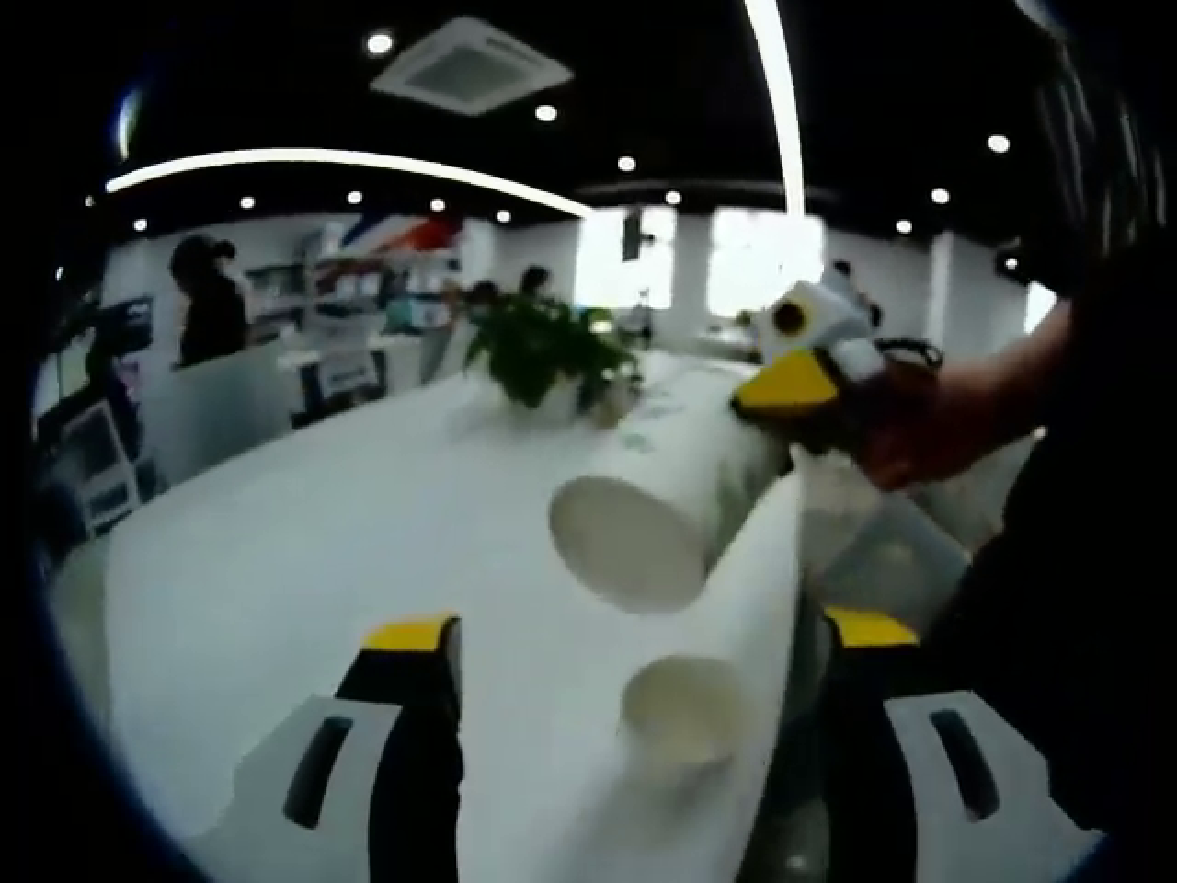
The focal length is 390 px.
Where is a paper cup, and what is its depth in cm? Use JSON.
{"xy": [648, 519], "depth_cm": 10.3}
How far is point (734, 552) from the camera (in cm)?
47.5
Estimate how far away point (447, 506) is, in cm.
53.6
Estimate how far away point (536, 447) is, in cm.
76.2
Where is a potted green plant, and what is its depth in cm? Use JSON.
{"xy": [541, 344], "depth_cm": 76.2}
